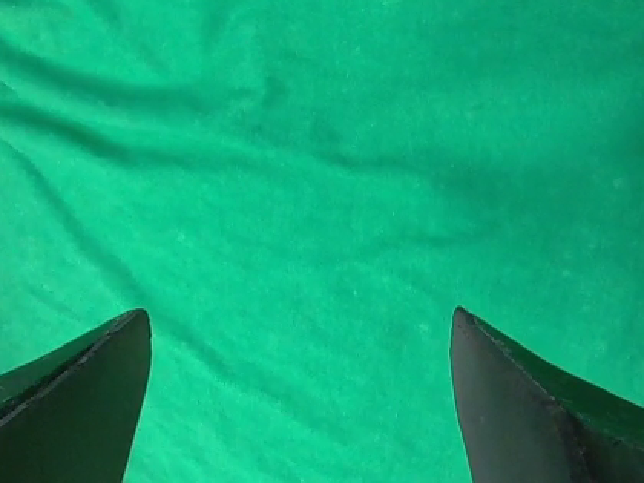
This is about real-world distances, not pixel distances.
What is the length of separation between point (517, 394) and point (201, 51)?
0.202 meters

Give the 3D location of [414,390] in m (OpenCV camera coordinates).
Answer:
(0.039, 0.063, 0.255)

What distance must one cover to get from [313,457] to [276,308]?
83 millimetres

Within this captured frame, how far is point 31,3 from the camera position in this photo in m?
0.287

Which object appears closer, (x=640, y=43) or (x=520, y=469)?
(x=520, y=469)

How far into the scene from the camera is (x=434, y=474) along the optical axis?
0.266 meters

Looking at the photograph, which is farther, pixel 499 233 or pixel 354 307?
pixel 354 307

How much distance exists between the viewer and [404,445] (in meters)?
0.268

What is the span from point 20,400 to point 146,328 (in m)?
0.057

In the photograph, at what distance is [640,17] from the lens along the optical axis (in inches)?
6.70

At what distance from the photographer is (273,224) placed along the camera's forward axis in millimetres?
264

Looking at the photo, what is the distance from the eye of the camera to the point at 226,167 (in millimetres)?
266

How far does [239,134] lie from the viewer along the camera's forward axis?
0.255 meters

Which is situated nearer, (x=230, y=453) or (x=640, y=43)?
(x=640, y=43)

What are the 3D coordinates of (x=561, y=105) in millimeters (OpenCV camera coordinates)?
(75, -43, 189)

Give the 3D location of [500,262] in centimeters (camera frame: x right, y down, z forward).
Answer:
(6.4, 0.8, 21.8)

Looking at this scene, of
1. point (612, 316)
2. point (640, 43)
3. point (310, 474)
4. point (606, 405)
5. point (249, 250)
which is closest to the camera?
point (606, 405)

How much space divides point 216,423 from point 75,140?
17.1cm

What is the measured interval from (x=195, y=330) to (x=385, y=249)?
5.01 inches

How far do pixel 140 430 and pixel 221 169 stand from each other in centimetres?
20.3

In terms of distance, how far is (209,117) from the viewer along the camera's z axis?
0.260 metres

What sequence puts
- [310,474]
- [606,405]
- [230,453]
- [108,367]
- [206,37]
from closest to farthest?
[606,405], [108,367], [206,37], [310,474], [230,453]

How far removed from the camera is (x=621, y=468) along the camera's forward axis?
0.207ft
